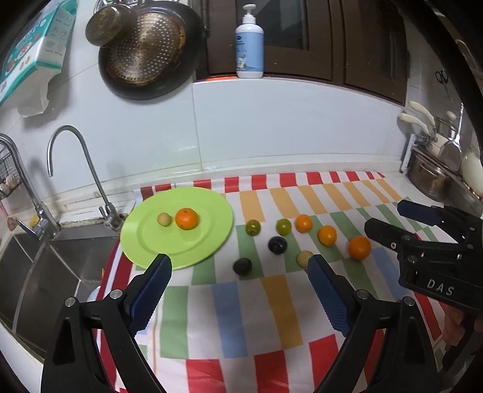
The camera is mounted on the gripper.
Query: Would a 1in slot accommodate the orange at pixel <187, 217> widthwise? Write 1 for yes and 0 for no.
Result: 0
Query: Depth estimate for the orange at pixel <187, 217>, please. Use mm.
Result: 309mm.
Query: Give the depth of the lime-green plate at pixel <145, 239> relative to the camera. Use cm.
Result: 30.5cm.
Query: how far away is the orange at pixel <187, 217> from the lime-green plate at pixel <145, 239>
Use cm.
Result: 9.3cm.
